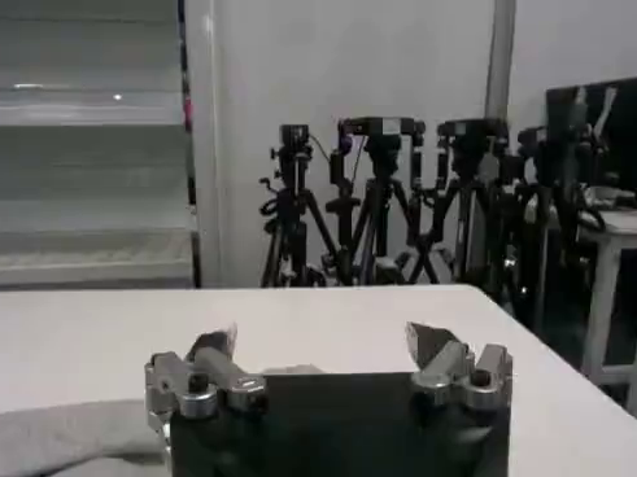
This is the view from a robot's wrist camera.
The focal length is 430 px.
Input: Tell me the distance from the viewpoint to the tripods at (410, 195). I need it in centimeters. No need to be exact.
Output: approximately 138 centimeters
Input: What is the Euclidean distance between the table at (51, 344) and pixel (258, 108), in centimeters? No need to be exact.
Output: approximately 123 centimeters
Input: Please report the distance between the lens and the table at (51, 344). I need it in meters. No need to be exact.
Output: approximately 0.50 meters
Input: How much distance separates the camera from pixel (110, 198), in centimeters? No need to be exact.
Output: approximately 137 centimeters
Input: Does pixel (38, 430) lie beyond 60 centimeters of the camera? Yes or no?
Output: no
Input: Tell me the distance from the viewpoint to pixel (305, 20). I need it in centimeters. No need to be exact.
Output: approximately 155 centimeters
